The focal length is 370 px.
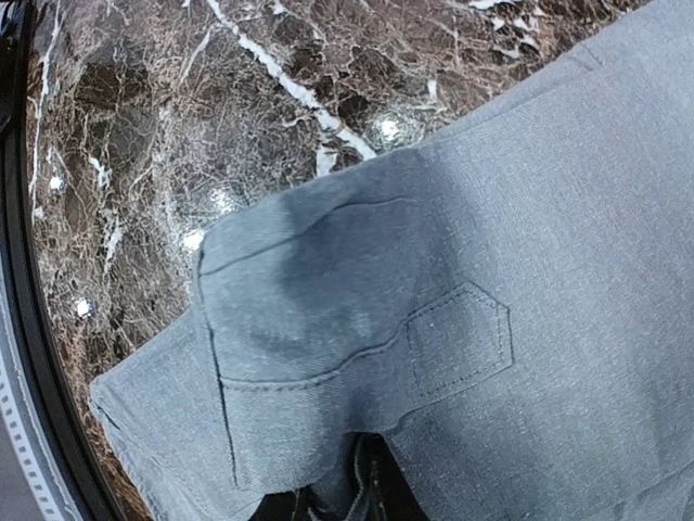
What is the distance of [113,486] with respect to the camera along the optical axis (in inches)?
6.73

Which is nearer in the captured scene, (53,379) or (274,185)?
(274,185)

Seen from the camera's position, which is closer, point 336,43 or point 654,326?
point 654,326

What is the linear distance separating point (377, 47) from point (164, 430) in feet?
0.662

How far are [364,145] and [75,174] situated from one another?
183mm

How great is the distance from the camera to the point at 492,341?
0.118m

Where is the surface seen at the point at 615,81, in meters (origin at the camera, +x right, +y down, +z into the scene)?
(0.111, -0.072, 0.107)

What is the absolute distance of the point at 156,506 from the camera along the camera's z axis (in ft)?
0.505

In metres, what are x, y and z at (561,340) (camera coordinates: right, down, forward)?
(0.077, 0.027, 0.110)

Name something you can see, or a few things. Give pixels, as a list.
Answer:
- sleeve cuff (271, 429)

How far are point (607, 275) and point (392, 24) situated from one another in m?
0.138

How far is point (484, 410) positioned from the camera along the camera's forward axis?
0.116 metres

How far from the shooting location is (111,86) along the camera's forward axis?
18.8cm

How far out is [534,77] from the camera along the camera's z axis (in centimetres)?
11.9

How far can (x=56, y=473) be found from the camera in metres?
0.184

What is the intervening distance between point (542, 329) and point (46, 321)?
275 mm

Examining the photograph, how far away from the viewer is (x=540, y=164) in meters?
0.118

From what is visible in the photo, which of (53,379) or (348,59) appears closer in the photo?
(348,59)
